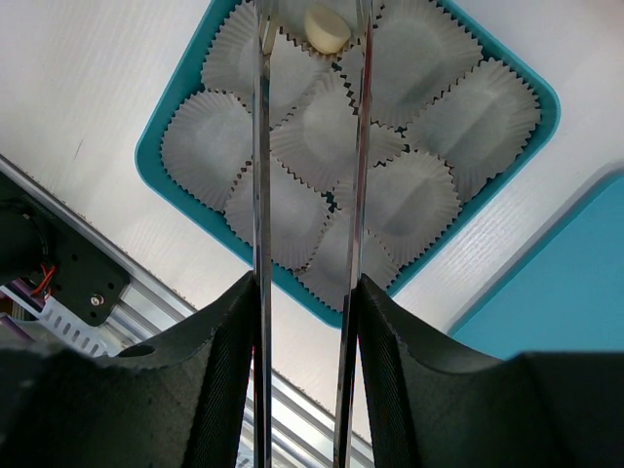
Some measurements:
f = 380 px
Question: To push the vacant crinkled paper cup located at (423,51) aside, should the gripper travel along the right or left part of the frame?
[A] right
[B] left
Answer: [A]

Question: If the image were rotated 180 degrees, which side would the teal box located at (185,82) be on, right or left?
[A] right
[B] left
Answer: [A]

